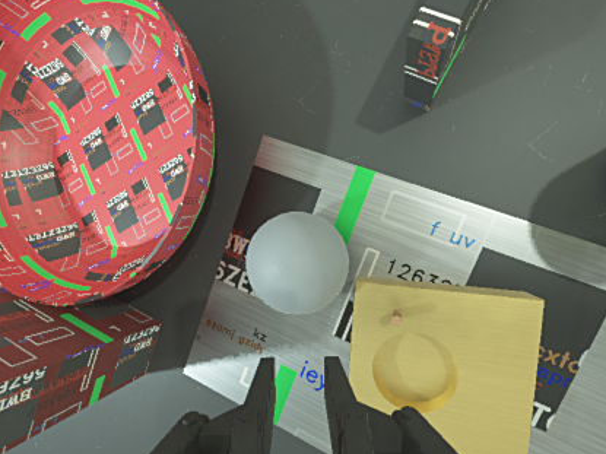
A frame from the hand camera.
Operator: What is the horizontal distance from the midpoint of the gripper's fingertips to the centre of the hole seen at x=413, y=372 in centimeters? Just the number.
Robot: 5.5
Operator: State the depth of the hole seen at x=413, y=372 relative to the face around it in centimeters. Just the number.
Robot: 1.4
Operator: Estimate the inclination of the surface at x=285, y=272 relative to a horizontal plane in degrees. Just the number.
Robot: 7
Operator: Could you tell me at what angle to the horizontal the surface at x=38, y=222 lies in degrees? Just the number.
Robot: 44
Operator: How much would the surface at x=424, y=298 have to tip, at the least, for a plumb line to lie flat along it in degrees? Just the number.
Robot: 90
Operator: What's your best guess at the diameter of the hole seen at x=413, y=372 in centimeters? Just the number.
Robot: 5.0
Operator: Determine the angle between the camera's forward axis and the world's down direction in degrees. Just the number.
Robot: 16
